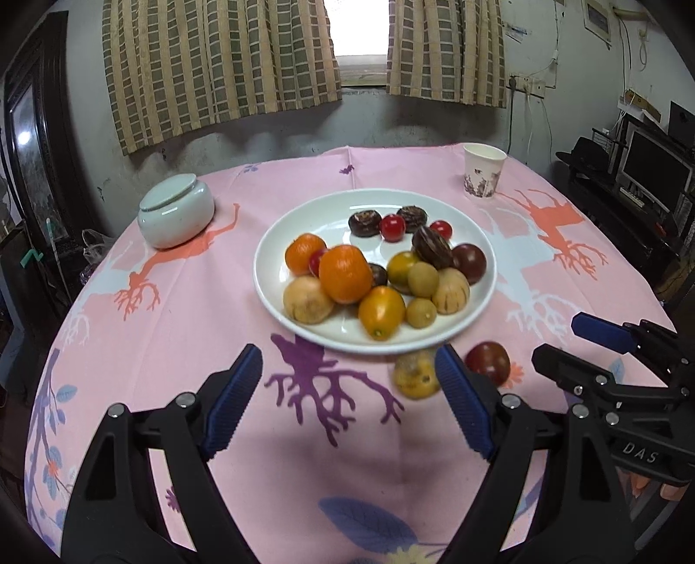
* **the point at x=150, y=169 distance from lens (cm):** 87.2
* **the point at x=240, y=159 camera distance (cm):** 93.2
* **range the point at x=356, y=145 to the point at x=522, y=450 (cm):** 106.1
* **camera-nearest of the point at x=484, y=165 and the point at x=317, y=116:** point at x=484, y=165
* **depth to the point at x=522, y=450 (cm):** 4.9
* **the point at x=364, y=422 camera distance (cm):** 17.3
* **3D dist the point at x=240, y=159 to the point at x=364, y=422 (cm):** 104.6
